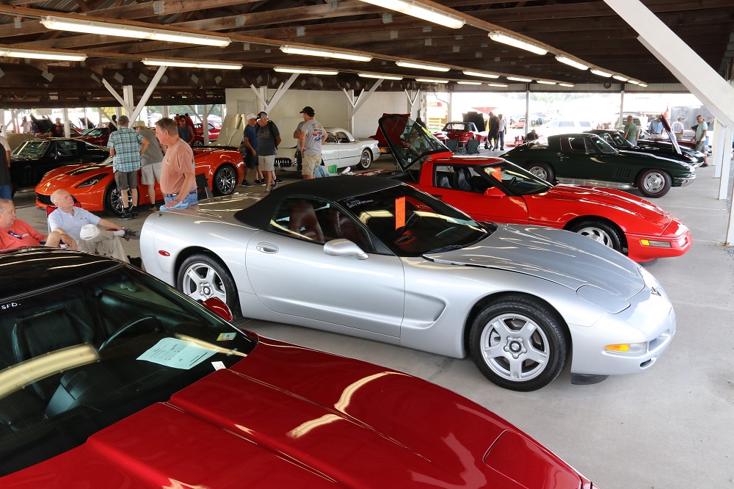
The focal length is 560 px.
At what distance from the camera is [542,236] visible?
4.74 metres

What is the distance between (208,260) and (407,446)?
11.1 feet

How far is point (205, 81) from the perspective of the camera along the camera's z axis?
63.7 feet

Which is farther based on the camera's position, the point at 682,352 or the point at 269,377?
the point at 682,352

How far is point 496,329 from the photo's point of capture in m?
3.86

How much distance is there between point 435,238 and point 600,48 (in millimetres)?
10338

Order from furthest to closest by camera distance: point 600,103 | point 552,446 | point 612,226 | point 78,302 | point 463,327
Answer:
point 600,103 > point 612,226 > point 463,327 > point 552,446 > point 78,302

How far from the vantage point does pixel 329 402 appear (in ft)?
7.20

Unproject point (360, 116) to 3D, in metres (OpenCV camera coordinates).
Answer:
(-0.35, -6.45, 28.05)

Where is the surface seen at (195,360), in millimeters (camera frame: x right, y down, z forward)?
(-749, 508, 2432)

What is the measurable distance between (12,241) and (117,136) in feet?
18.1

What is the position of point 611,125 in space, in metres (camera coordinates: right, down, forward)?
(16.17, -7.85, 36.88)

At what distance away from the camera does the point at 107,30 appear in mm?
7637

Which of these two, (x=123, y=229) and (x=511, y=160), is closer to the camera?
(x=123, y=229)

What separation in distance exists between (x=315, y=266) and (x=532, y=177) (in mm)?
4243

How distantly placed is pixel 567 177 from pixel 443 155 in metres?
5.70

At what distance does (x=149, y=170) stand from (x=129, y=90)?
5.40 metres

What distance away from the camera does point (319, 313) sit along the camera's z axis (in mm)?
4387

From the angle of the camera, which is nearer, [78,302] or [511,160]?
[78,302]

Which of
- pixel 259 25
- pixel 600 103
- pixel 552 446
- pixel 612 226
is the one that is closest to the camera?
pixel 552 446

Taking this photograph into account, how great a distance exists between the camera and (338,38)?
10.9 metres

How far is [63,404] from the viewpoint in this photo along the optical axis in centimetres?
203

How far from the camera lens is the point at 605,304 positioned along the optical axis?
3.64m
